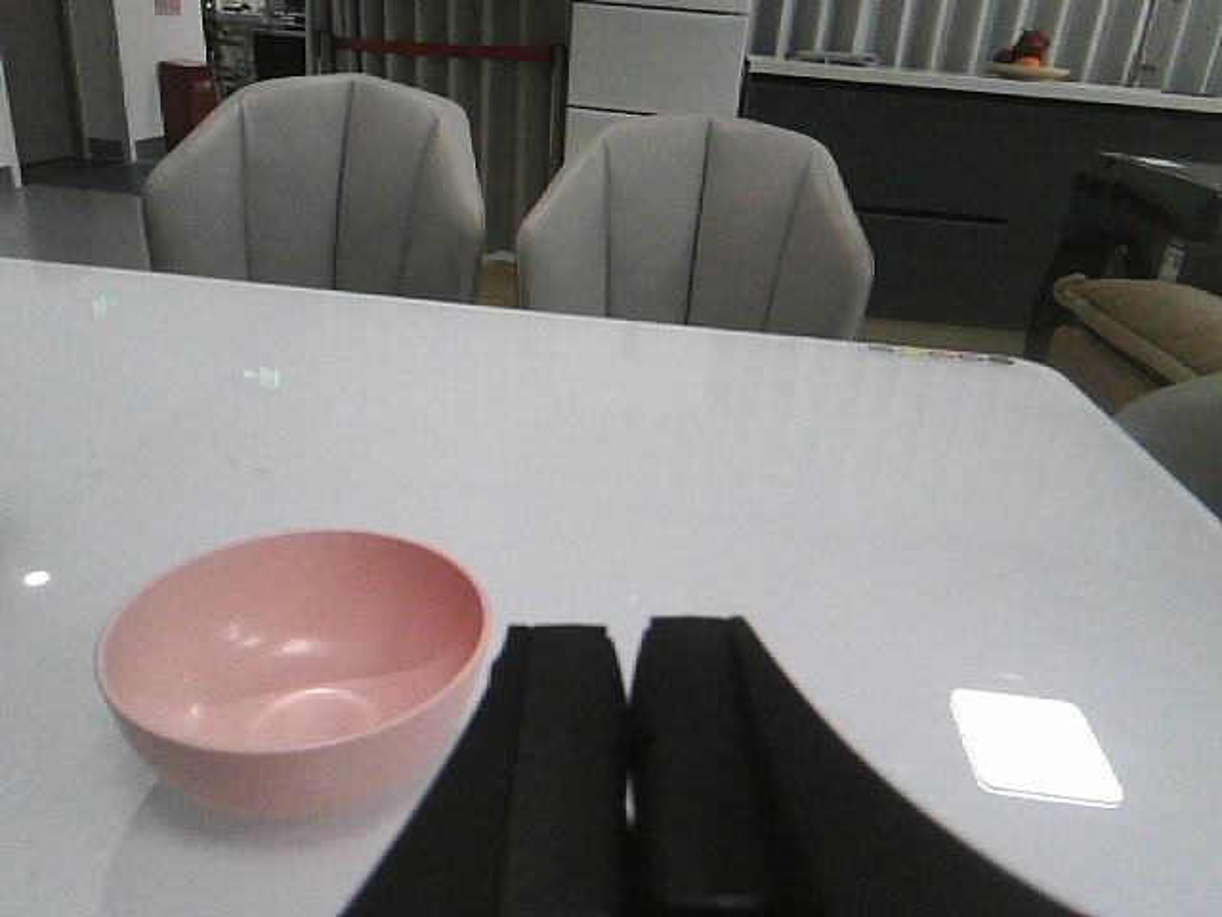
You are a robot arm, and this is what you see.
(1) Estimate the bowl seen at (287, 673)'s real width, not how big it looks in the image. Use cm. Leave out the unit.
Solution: 13.4
